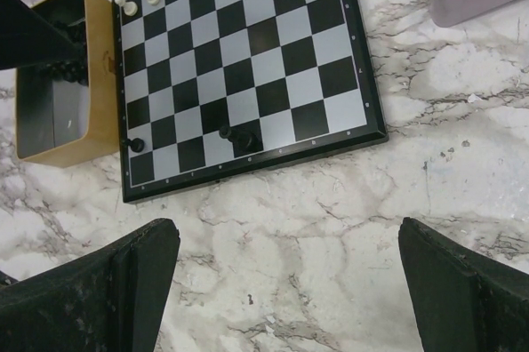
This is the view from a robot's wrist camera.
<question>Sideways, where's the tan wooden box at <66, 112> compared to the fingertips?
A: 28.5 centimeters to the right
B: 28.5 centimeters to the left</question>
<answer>B</answer>
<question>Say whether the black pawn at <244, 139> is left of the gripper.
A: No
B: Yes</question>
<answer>B</answer>
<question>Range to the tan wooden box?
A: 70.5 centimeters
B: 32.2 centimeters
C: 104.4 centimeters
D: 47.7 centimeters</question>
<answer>D</answer>
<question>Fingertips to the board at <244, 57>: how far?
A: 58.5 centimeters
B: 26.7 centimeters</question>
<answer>B</answer>
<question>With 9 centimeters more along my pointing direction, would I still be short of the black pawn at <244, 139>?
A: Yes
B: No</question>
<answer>A</answer>
